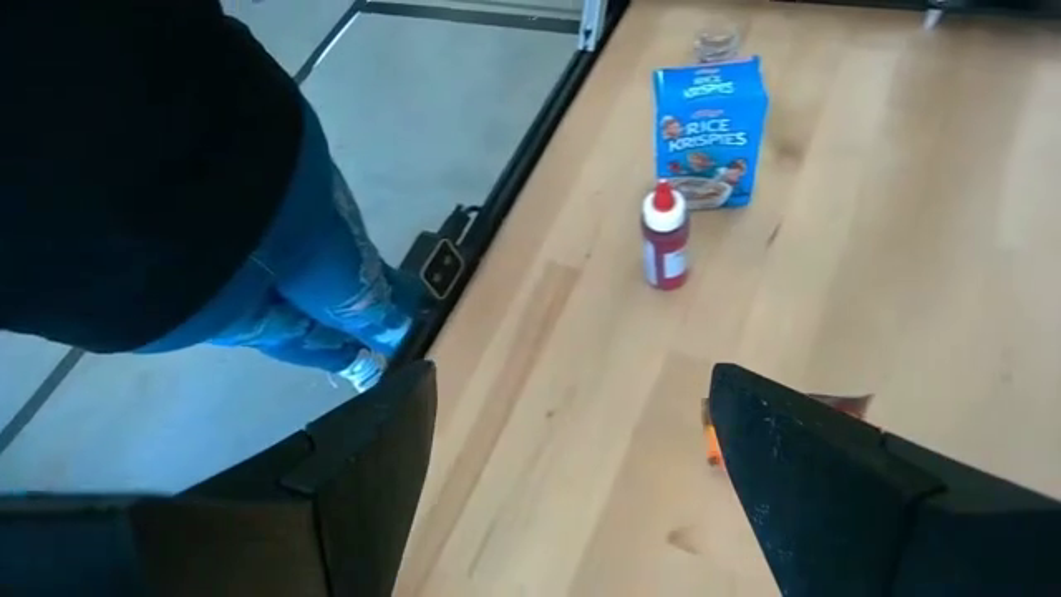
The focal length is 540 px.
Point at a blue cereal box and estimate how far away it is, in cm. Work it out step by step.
Location: (708, 93)
Edge pixels: (657, 135), (761, 131)
Size in pixels = √((761 − 657)² + (135 − 131)²) = 104 px
Physical size ≈ 7.4 cm
Depth = focal length × physical size ÷ size in pixels = 540 × 7.4 ÷ 104 = 38.4 cm
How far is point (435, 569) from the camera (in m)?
0.387
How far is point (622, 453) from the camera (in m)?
0.392
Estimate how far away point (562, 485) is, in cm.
39.2
